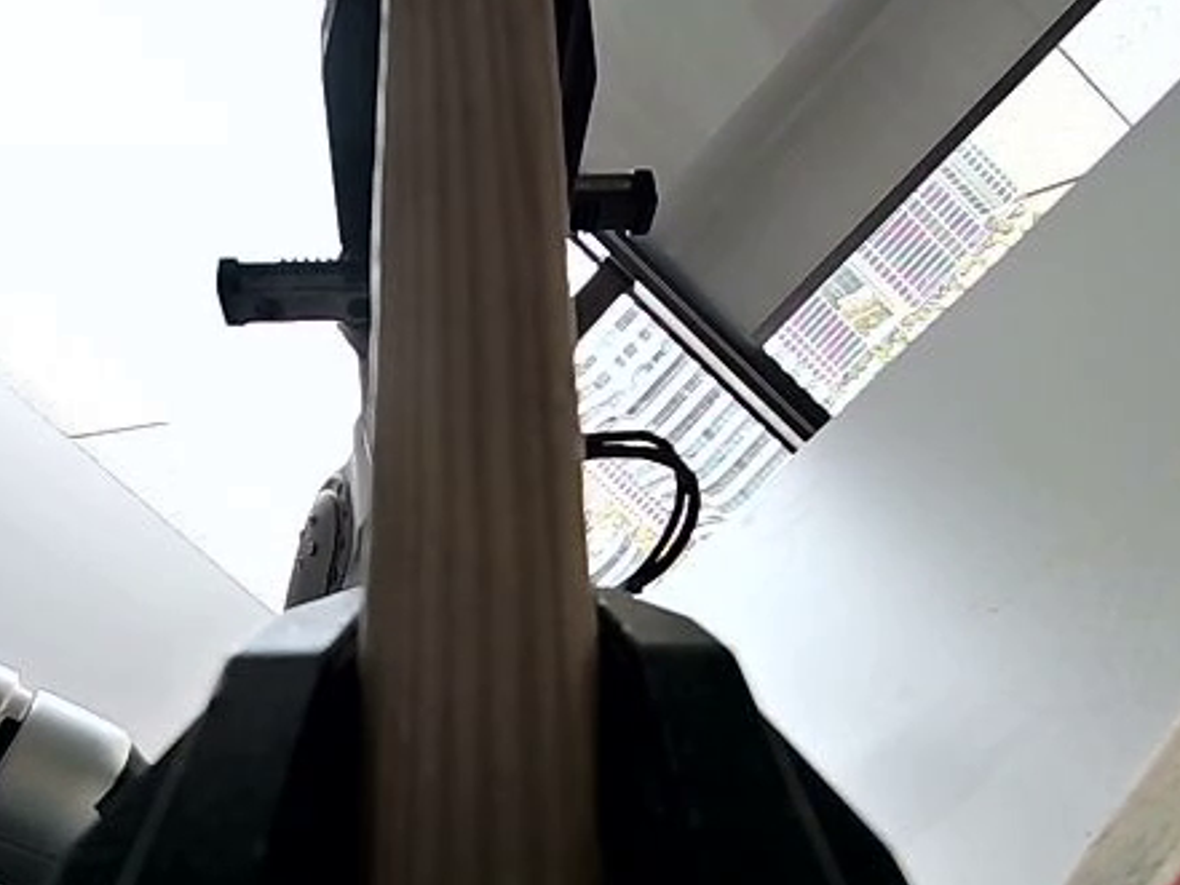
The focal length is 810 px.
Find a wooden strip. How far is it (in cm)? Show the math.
Position in the image: (480, 621)
Endpoints: (373, 497), (579, 497)
Size in pixels = 579 - 373 = 206 px
Physical size ≈ 2.1 cm
Distance from the camera = focal length * physical size / size in pixels = 810 * 2.1 / 206 = 8.3 cm
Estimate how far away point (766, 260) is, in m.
1.422
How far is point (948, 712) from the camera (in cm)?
25.3
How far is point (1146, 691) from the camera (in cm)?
20.3
